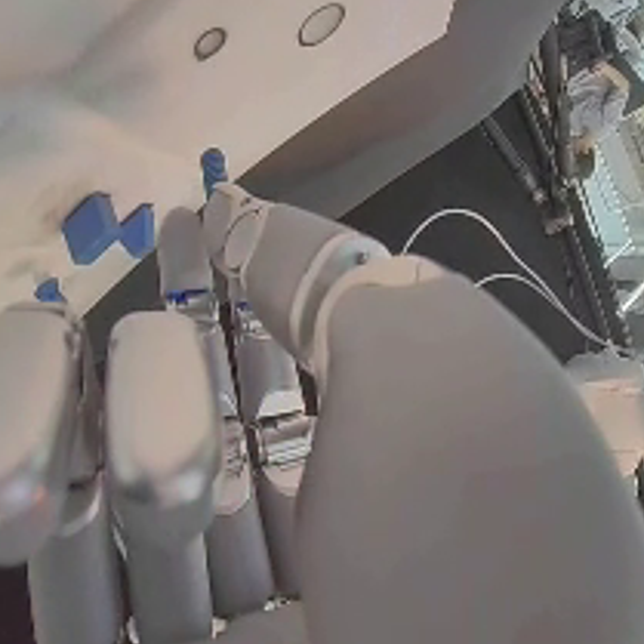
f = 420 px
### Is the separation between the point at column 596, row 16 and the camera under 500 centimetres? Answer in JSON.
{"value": true}

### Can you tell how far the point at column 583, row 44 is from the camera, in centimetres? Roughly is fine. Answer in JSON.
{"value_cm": 212}

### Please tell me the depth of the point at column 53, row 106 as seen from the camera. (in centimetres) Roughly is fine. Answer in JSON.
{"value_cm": 11}

